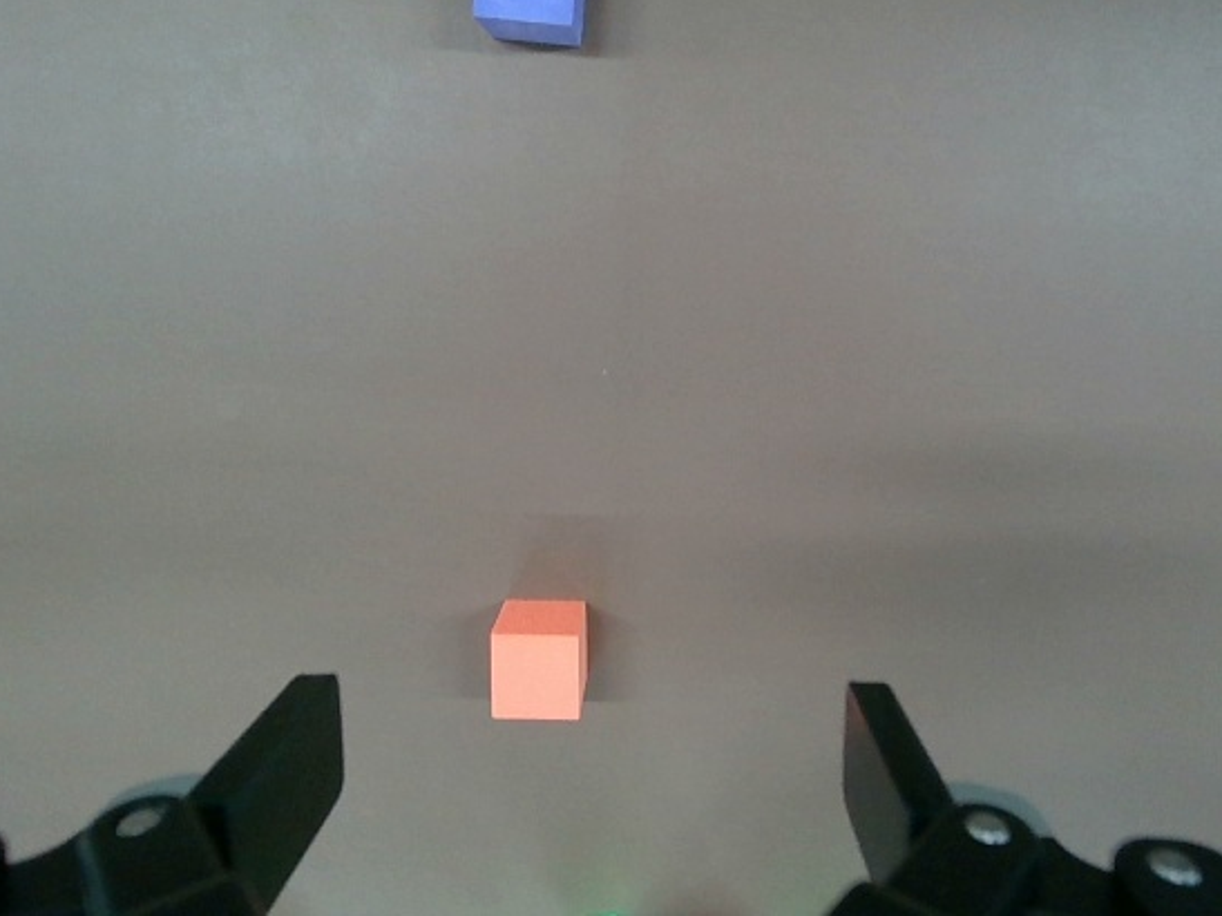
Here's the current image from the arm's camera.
What would you say the width of the orange block at (x=541, y=635) is? Use a full sentence. -> To fit around the orange block at (x=541, y=635), the fingers should spread 6.4 centimetres.
